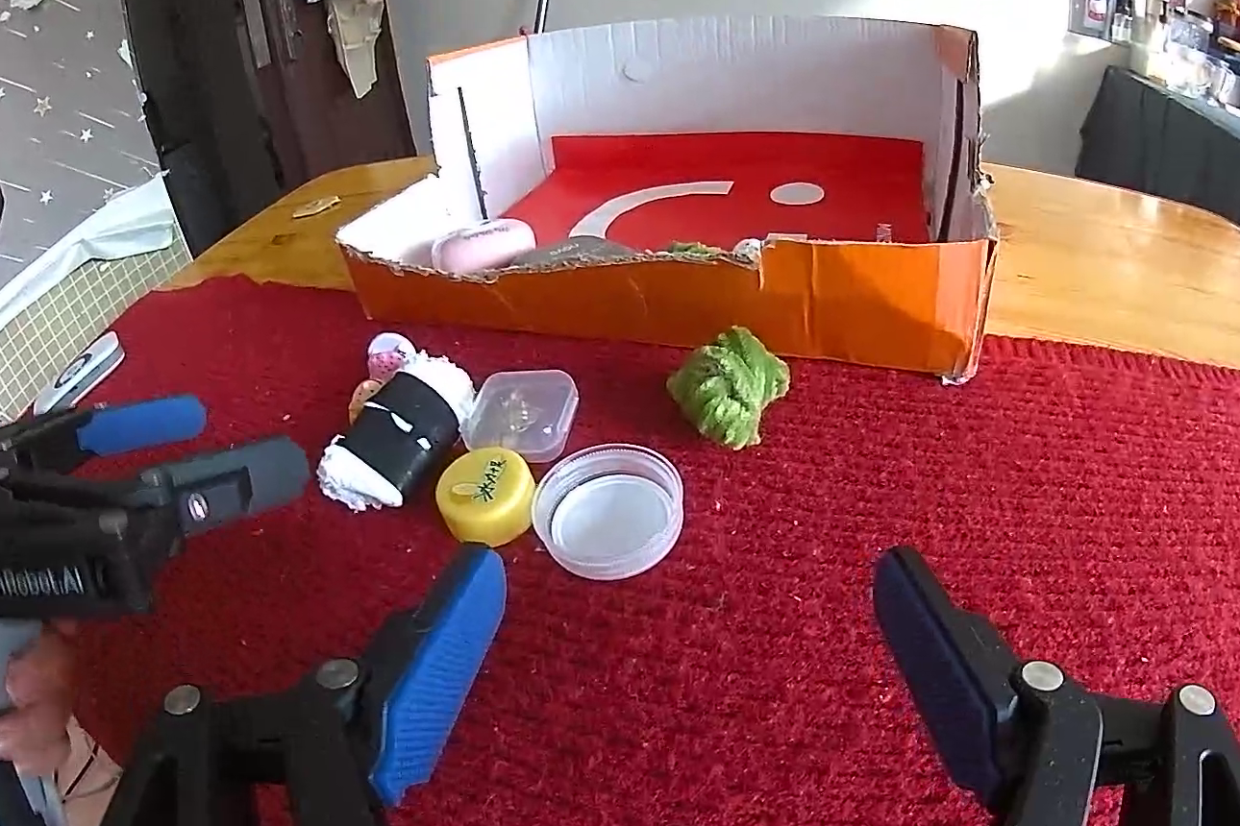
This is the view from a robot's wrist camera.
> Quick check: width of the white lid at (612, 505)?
About 41 millimetres across.
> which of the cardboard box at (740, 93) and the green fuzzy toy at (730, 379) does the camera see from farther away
The cardboard box is the farther one.
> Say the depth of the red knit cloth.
Close to 100 millimetres.
